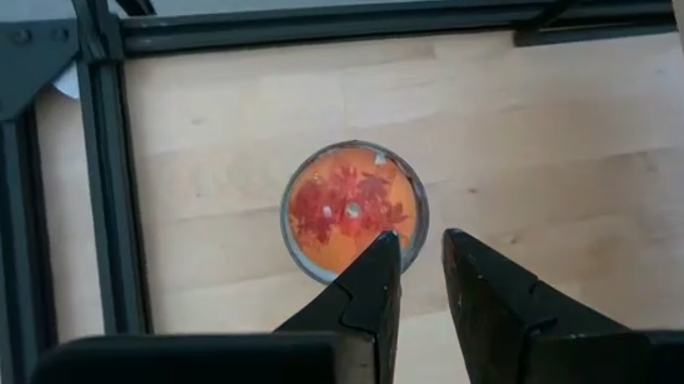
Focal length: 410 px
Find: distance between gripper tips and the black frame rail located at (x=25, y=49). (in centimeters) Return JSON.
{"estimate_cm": 27}

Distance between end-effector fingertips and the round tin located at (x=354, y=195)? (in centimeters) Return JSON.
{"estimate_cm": 12}

